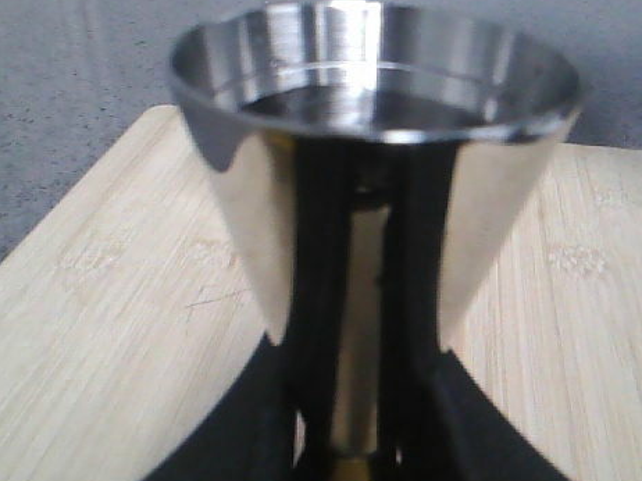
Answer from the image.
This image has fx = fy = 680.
The depth at the surface at <460, 192> is 7 cm.
The z-distance from the camera to the surface at <520, 281> is 22 cm.
In this photo, of the surface at <334, 275> and the surface at <143, 356>, the one closer to the camera is the surface at <334, 275>.
Between the surface at <627, 321> and the surface at <346, 392>, the more distant from the lens is the surface at <627, 321>.
The surface at <627, 321> and the surface at <346, 392> sit about 15 cm from each other.
The surface at <46, 139> sits 34 cm from the camera.
